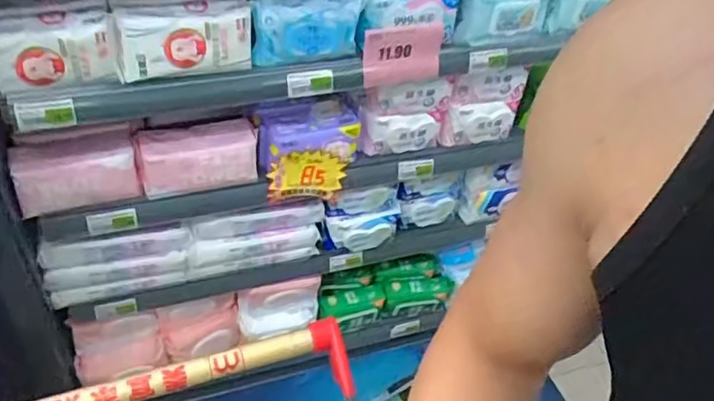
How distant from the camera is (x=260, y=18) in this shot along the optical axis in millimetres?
933

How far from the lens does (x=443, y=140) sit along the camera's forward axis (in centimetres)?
120.9

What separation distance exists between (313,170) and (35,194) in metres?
0.473

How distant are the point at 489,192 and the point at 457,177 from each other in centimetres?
10.9

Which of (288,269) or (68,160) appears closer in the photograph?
(68,160)

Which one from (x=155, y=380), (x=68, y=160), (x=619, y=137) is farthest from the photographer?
(x=68, y=160)

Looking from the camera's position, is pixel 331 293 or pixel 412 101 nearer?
pixel 412 101

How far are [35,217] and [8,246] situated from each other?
0.249ft

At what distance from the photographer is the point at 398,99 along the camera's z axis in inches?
43.61

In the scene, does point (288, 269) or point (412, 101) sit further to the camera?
point (288, 269)

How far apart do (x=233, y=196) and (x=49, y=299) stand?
15.52 inches

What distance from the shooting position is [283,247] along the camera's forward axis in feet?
4.059

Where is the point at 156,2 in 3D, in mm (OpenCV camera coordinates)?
(-294, -290, 865)

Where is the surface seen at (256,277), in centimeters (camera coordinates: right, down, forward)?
(-21.2, 16.3, 126.5)

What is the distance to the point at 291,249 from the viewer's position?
124.9 centimetres

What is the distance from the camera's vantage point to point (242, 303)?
1305 mm

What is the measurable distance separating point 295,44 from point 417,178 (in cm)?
43.2

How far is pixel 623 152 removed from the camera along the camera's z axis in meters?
0.249

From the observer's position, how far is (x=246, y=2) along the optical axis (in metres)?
0.945

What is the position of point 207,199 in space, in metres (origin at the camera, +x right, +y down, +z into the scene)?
(-0.271, -0.002, 1.083)

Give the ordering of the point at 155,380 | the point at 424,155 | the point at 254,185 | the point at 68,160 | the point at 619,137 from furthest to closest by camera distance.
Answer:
the point at 424,155
the point at 254,185
the point at 68,160
the point at 155,380
the point at 619,137

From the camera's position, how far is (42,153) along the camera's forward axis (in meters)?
0.974

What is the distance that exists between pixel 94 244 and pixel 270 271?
36.2cm
